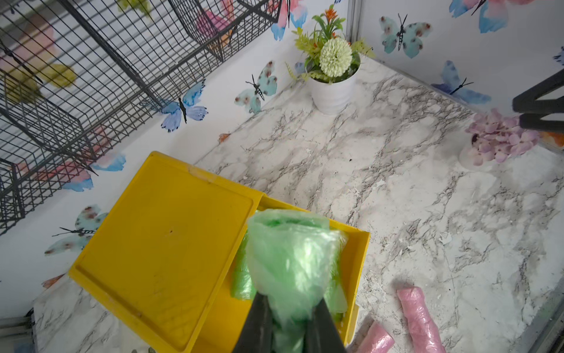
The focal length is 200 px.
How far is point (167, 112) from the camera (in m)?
0.44
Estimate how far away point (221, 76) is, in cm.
47.7
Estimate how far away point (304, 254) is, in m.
0.08
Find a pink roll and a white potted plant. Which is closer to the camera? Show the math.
Pink roll: pixel (424, 330), depth ≈ 32.5 cm
White potted plant: pixel (332, 64), depth ≈ 39.6 cm
Depths: 32.5 < 39.6
Answer: pink roll
